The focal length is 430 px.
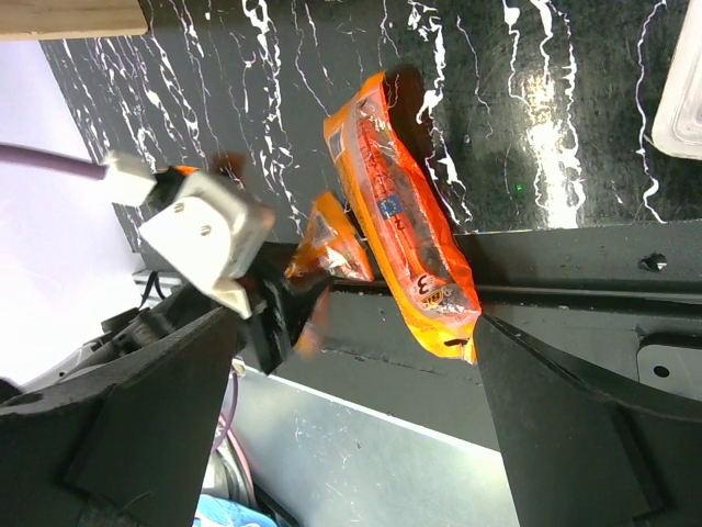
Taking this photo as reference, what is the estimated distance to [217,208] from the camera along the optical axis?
0.20 m

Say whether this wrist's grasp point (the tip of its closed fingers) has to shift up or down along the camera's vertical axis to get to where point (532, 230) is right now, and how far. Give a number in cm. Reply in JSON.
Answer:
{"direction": "up", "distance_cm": 3.9}

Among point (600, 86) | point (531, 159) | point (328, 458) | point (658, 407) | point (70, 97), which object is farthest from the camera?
point (70, 97)

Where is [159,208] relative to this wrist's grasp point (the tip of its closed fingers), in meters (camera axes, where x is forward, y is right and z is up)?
(0.058, -0.093, 0.049)

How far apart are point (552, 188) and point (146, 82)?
43.8cm

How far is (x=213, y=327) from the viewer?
5.16 inches

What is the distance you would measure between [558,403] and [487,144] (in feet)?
0.55

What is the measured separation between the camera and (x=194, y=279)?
0.21m

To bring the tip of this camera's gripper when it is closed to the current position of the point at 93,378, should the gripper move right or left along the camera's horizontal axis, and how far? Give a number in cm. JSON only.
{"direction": "left", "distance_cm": 5.3}

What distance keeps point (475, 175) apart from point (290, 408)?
1.307 feet

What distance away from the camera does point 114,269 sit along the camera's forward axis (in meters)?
0.78

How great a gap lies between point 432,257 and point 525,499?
16.2 cm

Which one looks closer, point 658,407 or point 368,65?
point 658,407

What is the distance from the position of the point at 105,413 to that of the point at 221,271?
149 mm

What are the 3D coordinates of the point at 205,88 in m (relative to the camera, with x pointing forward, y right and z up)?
(0.384, -0.135, 0.162)

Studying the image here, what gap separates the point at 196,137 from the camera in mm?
430

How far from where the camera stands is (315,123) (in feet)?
1.00

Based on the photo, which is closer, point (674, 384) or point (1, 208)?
point (674, 384)

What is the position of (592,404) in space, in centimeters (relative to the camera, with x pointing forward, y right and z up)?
(7.5, 4.2, -2.4)

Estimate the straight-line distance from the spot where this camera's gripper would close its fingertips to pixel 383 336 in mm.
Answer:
199

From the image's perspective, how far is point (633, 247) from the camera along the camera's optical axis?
0.668 feet

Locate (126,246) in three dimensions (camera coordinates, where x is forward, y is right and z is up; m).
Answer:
(0.789, -0.423, 0.040)

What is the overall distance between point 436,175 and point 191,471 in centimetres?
19.9

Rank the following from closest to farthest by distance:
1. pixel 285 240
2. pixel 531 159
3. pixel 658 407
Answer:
pixel 658 407 → pixel 531 159 → pixel 285 240

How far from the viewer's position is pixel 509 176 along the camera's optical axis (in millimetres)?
222

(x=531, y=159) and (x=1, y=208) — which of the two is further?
(x=1, y=208)

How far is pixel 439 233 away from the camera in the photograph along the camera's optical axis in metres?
0.25
